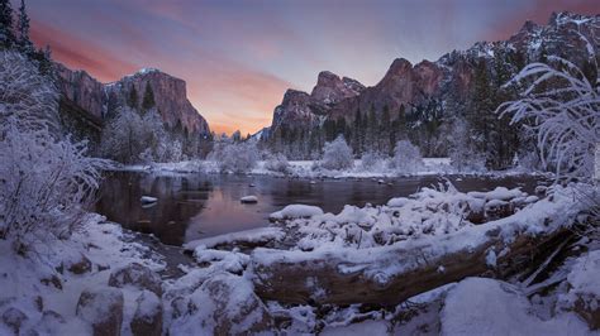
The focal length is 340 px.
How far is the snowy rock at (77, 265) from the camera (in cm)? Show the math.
Opposite edges: (66, 264), (92, 264)
Real size ≈ 32.1 cm
Size in pixels = 92 - 66 = 26 px
Depth = focal length × real size / size in pixels = 340 × 32.1 / 26 = 419.8 cm
